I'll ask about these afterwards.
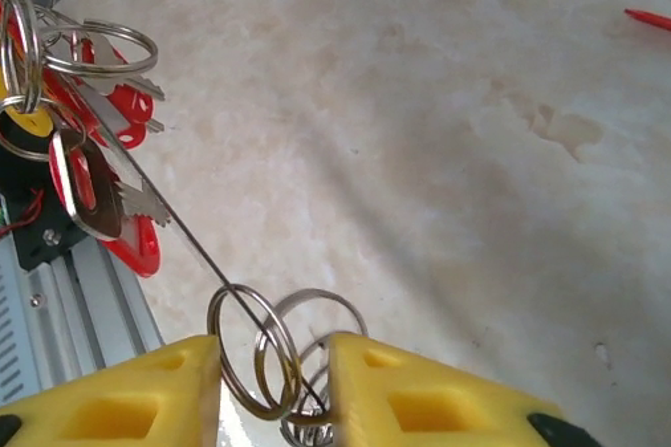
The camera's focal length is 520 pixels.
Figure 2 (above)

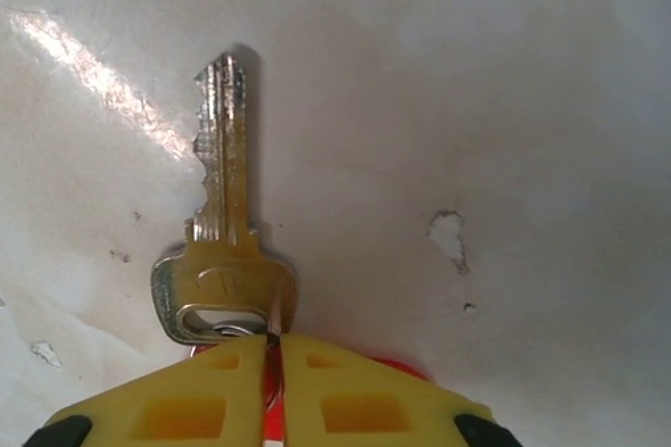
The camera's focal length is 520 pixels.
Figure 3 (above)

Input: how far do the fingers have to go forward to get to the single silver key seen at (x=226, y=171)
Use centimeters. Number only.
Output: 0.5
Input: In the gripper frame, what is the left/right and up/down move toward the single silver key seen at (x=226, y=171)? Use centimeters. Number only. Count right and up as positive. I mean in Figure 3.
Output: (-0.8, +3.5)
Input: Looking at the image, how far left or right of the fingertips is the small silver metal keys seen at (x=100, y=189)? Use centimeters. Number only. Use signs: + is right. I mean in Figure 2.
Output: -3.9
